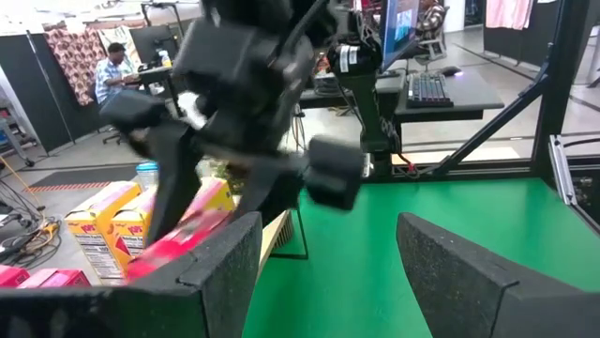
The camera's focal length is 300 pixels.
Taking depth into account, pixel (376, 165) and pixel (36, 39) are 5.8 m apart.
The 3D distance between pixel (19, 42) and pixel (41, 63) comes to 0.3 m.
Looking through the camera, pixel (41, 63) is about 4.4 m away.
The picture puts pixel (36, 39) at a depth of 4.4 m.
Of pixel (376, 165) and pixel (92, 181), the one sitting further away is pixel (92, 181).
